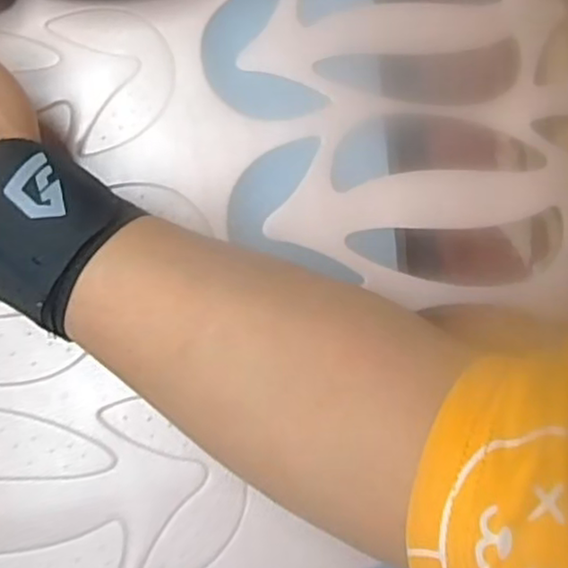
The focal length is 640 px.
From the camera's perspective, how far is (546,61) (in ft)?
0.924

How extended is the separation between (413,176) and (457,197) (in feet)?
0.072

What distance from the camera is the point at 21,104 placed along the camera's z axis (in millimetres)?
239

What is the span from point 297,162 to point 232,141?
30 millimetres

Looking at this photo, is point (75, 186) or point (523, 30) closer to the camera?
point (75, 186)

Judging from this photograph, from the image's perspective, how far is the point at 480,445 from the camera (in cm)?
18.7

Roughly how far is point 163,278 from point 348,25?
14.5 centimetres

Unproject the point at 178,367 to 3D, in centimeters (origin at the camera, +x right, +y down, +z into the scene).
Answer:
(-3.1, 2.3, 20.8)

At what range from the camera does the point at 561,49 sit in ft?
0.926

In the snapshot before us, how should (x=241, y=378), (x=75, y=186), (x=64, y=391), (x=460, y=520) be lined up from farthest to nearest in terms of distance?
(x=64, y=391) > (x=75, y=186) > (x=241, y=378) > (x=460, y=520)

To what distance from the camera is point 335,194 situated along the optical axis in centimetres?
26.7

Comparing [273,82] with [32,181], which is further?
[273,82]

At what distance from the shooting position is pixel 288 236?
0.267m

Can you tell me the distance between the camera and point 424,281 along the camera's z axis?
10.66 inches

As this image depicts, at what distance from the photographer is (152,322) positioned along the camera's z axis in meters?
0.210

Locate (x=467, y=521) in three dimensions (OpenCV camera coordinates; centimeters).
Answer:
(4.8, 5.9, 17.9)

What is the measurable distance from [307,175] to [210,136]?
4.6 cm

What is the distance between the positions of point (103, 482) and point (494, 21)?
0.257 meters

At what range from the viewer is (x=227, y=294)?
0.213 m

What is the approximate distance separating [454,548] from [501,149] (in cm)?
16.9

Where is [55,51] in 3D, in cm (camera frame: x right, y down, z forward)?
(-10.2, -10.5, 27.7)

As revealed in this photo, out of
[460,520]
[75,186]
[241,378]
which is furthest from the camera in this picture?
[75,186]

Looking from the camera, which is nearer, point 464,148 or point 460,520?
point 460,520
